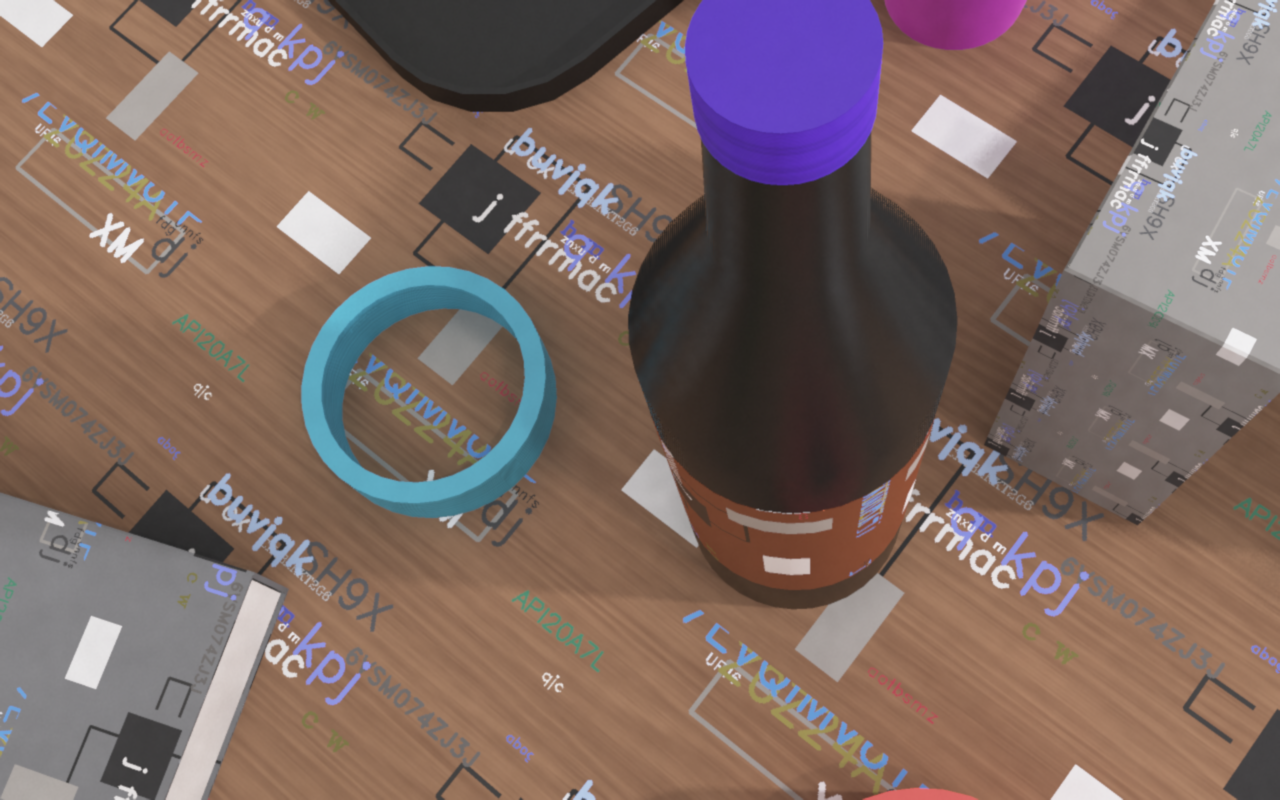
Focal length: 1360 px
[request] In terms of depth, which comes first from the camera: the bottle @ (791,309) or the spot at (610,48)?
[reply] The bottle @ (791,309)
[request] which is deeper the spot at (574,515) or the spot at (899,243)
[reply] The spot at (574,515)
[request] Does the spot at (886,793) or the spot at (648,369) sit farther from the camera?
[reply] The spot at (886,793)
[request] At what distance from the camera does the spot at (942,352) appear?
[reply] 12 inches
